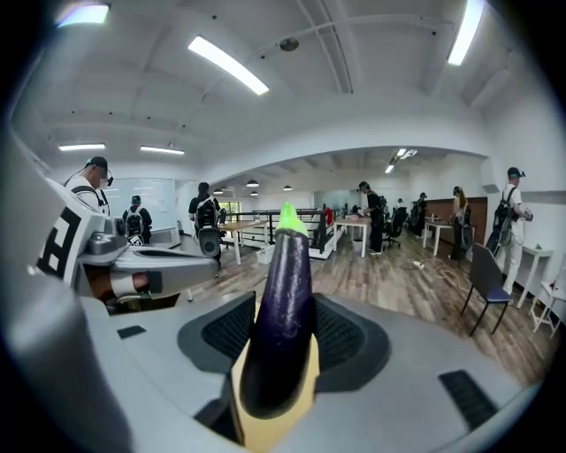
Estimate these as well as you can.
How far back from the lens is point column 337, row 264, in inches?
98.7 in
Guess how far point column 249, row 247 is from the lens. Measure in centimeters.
392.2 cm
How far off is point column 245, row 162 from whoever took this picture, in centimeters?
354.9 cm
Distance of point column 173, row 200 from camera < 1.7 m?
no
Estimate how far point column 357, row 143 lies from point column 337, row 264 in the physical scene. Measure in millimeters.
2388 mm
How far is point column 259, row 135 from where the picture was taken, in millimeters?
3180 mm
